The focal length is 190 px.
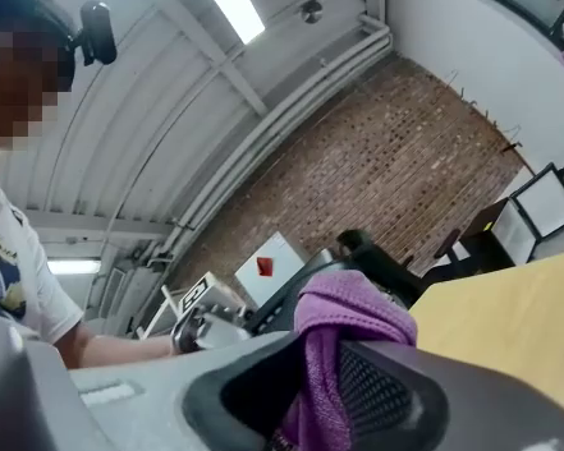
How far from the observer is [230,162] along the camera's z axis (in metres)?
1.96

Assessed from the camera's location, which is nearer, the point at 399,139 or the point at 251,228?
the point at 399,139

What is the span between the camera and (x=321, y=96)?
1.93 metres

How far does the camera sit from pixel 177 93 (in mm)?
1420

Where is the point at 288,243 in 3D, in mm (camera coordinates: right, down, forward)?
(46, 132, 1436)

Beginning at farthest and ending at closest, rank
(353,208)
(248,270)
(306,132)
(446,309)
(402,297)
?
(306,132)
(353,208)
(248,270)
(402,297)
(446,309)

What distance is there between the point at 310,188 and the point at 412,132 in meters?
1.24

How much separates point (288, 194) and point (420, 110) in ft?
5.67

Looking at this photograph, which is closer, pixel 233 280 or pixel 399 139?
pixel 399 139

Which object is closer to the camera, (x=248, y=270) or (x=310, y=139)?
(x=248, y=270)

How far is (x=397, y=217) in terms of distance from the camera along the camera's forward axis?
1.64m

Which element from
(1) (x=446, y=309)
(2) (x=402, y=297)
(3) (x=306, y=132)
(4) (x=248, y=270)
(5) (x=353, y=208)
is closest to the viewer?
(1) (x=446, y=309)

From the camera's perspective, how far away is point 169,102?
143.9 cm

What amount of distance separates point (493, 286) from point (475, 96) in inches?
86.10

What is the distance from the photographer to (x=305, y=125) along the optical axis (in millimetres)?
2113

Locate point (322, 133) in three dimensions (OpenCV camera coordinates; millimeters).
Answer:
(422, -1023, 2016)

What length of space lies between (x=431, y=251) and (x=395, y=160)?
0.97m

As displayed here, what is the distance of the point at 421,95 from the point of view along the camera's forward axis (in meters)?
1.61

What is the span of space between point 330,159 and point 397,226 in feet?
3.19

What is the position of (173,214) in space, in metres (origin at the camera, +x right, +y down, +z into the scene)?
(-1.422, -0.164, 2.459)

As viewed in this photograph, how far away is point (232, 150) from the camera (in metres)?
2.29

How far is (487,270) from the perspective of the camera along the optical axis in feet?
3.03

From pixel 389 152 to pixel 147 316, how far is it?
420.2cm
